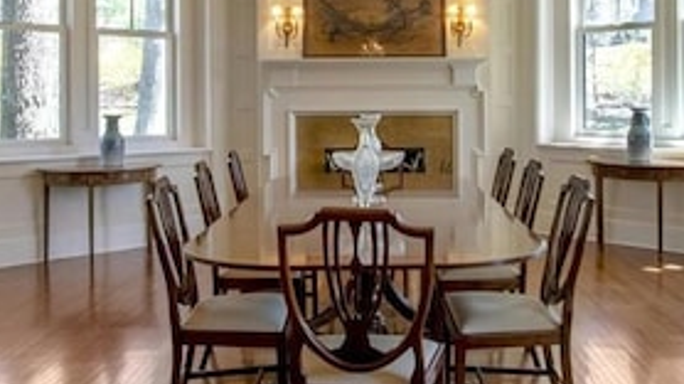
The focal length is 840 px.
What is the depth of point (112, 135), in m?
6.137
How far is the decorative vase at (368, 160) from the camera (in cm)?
333.0
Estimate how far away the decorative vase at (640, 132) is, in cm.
606.6
